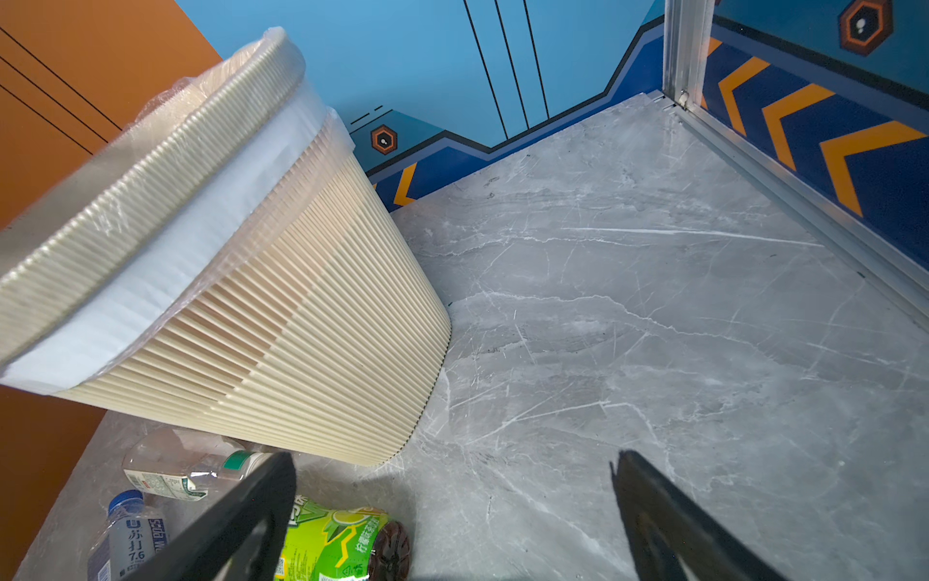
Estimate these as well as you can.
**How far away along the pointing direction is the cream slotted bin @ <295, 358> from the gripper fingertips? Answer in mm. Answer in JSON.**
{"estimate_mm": 111}

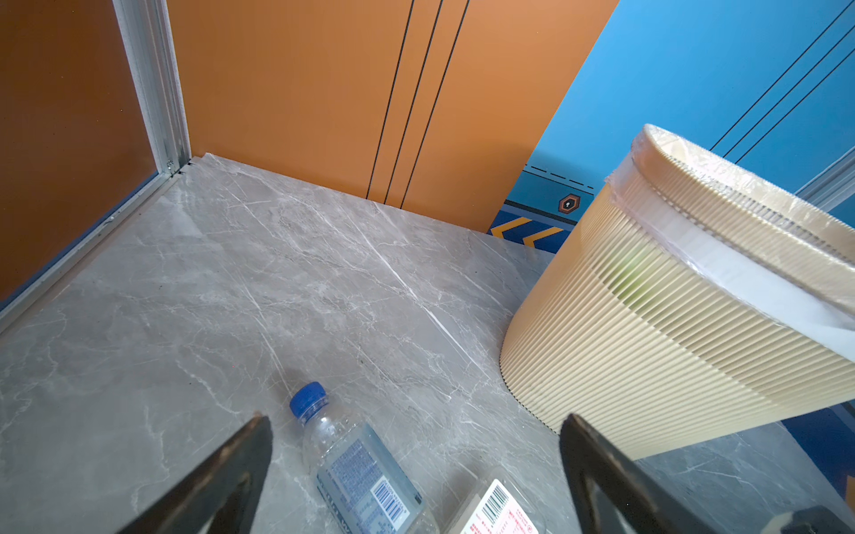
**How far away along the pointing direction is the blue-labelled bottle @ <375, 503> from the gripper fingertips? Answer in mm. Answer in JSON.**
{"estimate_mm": 68}

